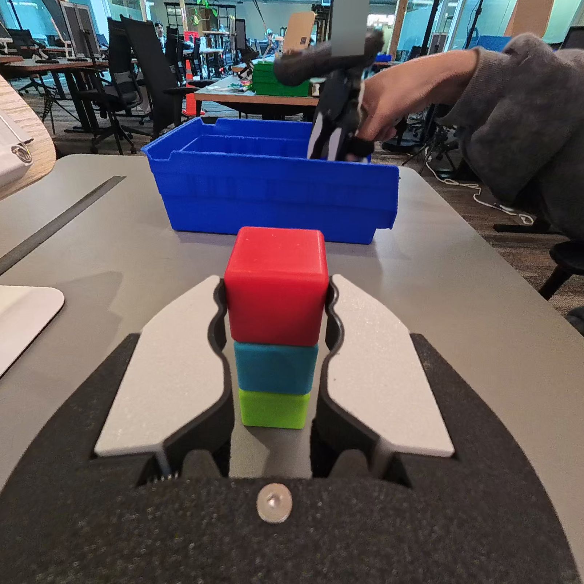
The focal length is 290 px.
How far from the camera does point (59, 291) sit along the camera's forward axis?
0.913 feet

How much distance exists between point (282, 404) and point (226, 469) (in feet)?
0.173

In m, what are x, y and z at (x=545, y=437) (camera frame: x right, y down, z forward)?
(0.169, 0.097, 0.201)

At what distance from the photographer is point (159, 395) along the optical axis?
0.070 meters

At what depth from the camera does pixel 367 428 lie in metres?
0.065

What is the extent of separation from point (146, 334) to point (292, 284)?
5.4cm

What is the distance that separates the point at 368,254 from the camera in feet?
1.223

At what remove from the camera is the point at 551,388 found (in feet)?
0.761

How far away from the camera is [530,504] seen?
53mm

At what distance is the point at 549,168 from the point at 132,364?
18.86 inches

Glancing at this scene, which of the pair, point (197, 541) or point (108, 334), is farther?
point (108, 334)

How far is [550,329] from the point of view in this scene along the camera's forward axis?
0.284 m

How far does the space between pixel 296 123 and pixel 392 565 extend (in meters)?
0.533

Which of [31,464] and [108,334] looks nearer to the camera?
[31,464]

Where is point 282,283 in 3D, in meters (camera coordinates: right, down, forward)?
(-0.004, -0.003, 0.114)

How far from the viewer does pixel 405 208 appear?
19.35 inches

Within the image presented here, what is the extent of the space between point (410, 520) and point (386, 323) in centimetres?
5.8

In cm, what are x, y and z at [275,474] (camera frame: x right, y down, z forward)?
(-1.0, 10.8, 17.1)

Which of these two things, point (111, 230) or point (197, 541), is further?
point (111, 230)

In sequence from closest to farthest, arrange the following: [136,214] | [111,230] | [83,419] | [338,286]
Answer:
[83,419] < [338,286] < [111,230] < [136,214]

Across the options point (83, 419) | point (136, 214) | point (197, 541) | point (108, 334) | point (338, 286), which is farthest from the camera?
point (136, 214)

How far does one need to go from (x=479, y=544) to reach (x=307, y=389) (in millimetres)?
118

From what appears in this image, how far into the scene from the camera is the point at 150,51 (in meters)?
1.784
